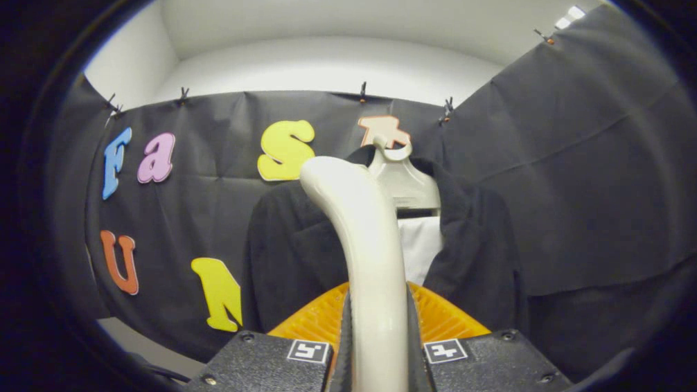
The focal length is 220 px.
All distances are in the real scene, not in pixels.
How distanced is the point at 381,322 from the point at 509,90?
0.664 meters

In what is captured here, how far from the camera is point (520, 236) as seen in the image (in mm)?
405

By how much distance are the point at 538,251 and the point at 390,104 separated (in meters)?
0.744

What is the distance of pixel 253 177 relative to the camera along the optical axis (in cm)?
61.6

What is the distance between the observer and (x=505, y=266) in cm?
22.7

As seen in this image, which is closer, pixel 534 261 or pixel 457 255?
pixel 457 255

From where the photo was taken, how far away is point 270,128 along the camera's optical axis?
652mm

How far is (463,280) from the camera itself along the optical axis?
0.210 metres

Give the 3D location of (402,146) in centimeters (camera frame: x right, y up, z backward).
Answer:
(18.0, 19.0, -72.1)

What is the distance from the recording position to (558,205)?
306mm

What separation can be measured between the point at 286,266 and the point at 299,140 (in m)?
0.512

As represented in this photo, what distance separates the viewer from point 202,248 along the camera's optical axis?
1.770 feet

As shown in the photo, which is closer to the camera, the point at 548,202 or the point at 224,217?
the point at 548,202

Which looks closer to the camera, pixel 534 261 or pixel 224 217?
pixel 534 261

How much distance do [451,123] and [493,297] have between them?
2.353ft

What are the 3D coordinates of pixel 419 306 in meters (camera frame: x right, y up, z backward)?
(0.035, -0.068, -0.101)

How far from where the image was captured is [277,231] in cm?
26.4
